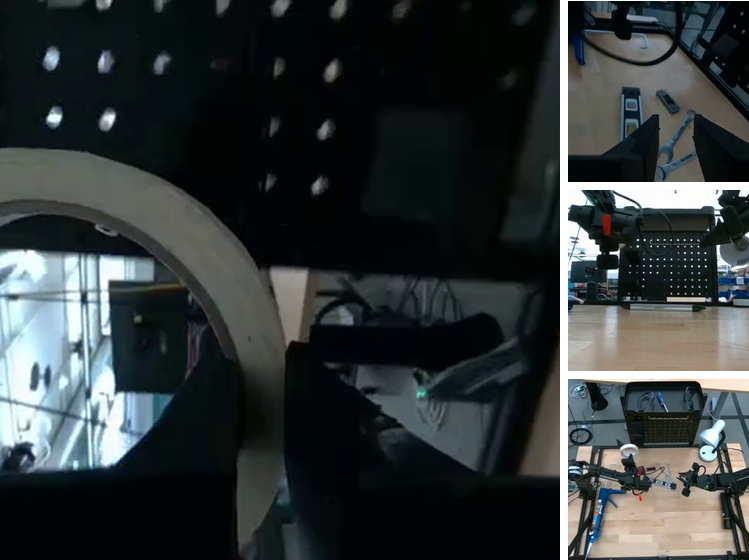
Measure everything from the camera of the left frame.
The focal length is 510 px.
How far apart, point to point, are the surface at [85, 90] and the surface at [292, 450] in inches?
10.4
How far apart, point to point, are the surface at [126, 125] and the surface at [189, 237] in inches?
8.5
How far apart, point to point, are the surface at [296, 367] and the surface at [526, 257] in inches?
11.1
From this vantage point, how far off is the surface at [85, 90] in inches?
10.9
